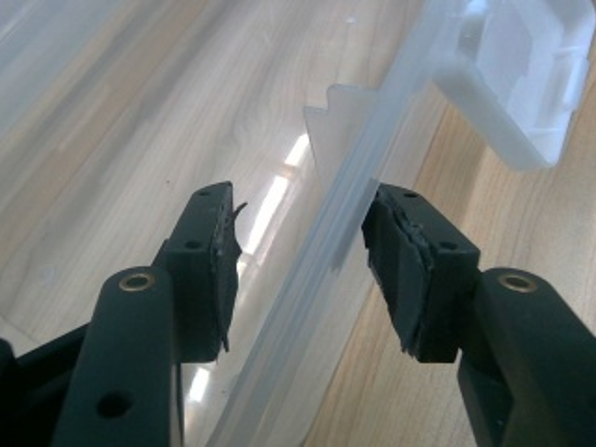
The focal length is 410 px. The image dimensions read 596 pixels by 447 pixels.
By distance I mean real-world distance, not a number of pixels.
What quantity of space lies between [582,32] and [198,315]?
15.2 centimetres

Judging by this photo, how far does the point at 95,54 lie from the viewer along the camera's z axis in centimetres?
27.1

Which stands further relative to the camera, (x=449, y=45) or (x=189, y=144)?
(x=189, y=144)

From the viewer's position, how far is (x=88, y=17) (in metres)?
0.294

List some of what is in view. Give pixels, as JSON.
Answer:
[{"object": "clear plastic storage box", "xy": [364, 176]}]

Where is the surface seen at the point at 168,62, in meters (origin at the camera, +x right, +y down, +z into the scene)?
(-0.083, -0.103, 0.254)

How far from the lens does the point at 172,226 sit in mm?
195

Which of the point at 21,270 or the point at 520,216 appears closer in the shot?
the point at 520,216

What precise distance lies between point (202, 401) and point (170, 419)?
0.384 feet

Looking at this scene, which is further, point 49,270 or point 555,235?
point 49,270

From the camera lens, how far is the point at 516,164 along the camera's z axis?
4.79 inches

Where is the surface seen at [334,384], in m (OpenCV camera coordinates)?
(0.013, 0.060, 0.151)

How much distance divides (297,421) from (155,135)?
0.546ft

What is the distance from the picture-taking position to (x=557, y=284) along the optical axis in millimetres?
155

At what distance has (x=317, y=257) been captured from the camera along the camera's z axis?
0.295 ft

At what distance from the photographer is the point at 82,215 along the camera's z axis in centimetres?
20.8

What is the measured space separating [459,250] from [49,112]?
0.269 metres

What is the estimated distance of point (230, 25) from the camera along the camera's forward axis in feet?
0.855
